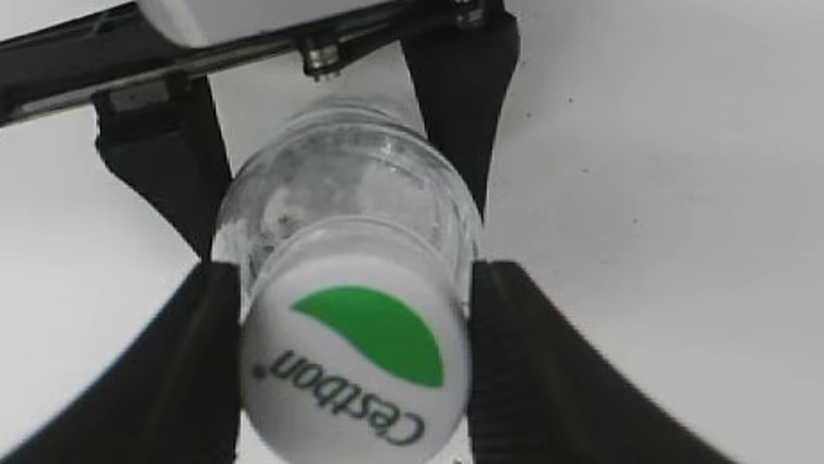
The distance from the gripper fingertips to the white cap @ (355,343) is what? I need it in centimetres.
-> 1.0 cm
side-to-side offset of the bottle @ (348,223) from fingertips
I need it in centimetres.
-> 0.1 cm to the left
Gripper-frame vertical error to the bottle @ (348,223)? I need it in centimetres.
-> 1.4 cm up
